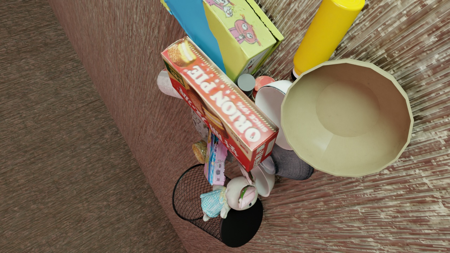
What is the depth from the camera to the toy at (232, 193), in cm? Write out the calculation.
Opposite edges: (202, 219), (253, 178)
Actual size across the view ≈ 14.9 cm
Size in the image = √((253 - 202)² + (219 - 178)²) = 65 px
Focal length ≈ 320 px
Distance = focal length · actual size / size in the image = 320 · 14.9 / 65 = 73.4 cm
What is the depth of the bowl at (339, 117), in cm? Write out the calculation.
Opposite edges: (281, 119), (413, 119)
Actual size across the view ≈ 16.8 cm
Size in the image = 413 - 281 = 132 px
Distance = focal length · actual size / size in the image = 320 · 16.8 / 132 = 40.7 cm
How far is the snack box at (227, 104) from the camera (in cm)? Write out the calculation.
Opposite edges: (170, 44), (269, 156)
Actual size across the view ≈ 26.0 cm
Size in the image = √((269 - 170)² + (156 - 44)²) = 149 px
Distance = focal length · actual size / size in the image = 320 · 26.0 / 149 = 55.8 cm
